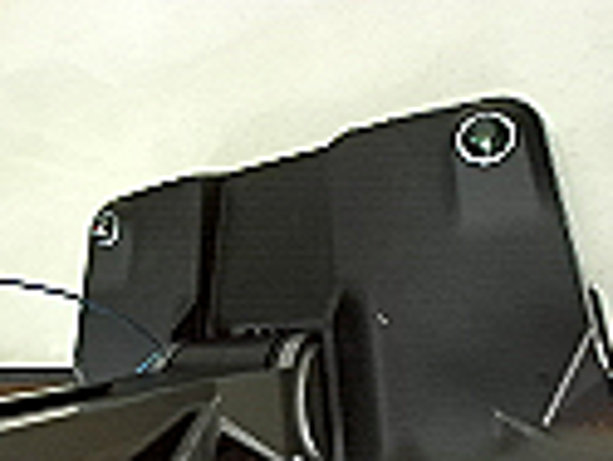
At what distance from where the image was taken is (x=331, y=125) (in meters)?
0.853

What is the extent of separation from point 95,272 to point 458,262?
0.524m

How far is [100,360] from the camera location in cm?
62.5

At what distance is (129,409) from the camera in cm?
23.9

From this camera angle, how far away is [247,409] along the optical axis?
33.0cm

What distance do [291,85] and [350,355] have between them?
2.037 feet

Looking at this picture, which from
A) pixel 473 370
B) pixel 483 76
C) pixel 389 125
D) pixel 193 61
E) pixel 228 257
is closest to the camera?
pixel 473 370

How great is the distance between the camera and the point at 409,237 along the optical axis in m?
0.467

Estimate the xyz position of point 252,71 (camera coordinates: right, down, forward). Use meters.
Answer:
(-0.116, -0.344, 0.949)

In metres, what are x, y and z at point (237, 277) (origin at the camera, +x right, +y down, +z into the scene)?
(-0.092, 0.063, 0.592)

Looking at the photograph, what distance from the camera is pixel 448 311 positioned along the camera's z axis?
0.437 metres

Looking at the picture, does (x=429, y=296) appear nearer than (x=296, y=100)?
Yes

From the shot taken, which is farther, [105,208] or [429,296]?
[105,208]

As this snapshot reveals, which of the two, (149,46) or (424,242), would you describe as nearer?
(424,242)

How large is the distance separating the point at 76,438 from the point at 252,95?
0.827m

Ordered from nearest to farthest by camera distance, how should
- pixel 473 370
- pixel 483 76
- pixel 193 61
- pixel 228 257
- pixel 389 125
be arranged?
pixel 473 370, pixel 389 125, pixel 228 257, pixel 483 76, pixel 193 61

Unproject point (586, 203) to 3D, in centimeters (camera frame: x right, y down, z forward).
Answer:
(39.7, -3.9, 64.6)

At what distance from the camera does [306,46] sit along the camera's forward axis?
2.961 feet

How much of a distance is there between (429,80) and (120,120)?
745 millimetres

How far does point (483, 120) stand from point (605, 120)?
0.325 m

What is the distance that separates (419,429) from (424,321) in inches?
3.94

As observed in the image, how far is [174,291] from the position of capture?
23.20 inches

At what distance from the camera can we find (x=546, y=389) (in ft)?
1.283
